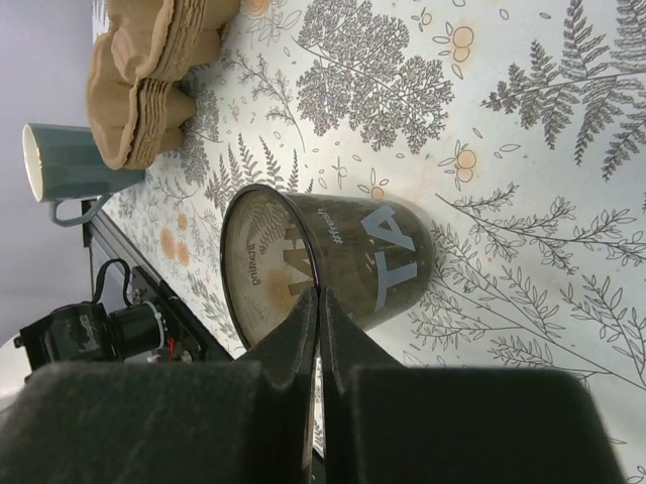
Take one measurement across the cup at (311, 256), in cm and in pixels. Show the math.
Actual size ≈ 11.5 cm
Edge pixels: (221, 270), (429, 240)
Size in pixels = √((429 - 221)² + (270 - 240)²) = 210 px
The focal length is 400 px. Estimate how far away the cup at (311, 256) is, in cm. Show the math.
Depth = focal length × actual size / size in pixels = 400 × 11.5 / 210 = 21.9 cm
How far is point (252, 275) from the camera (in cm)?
21.4
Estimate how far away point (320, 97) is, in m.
0.269
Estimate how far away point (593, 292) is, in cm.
17.5
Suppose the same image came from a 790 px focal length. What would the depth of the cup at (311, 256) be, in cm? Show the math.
Depth = focal length × actual size / size in pixels = 790 × 11.5 / 210 = 43.3 cm
